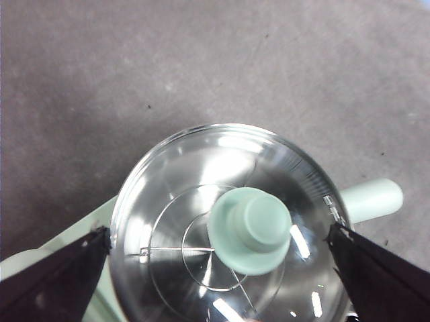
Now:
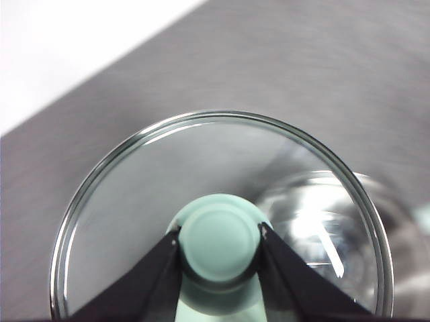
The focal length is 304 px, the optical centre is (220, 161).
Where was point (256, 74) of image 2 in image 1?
[180, 22]
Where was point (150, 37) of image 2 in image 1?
out of view
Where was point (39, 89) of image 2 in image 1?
out of view
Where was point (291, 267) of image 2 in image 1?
on the gripper
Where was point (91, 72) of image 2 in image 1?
out of view
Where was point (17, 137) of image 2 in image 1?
out of view
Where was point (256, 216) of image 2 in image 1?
moved
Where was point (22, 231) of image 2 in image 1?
out of view
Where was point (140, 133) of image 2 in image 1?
moved
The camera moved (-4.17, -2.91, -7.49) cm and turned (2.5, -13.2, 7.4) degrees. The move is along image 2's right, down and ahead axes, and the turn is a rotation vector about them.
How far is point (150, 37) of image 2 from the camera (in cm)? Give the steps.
Same point in image 1: out of view, so can't triangulate
Depth by eye: about 58.0 cm
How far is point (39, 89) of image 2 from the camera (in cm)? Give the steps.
Same point in image 1: out of view, so can't triangulate
Depth by eye: about 49.1 cm
